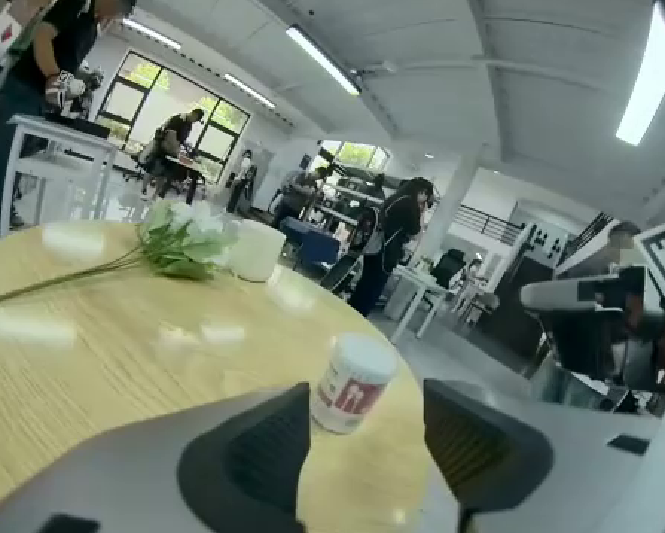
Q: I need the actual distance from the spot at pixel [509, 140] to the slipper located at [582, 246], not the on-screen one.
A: I can't answer that: there isn't a slipper in the photo.
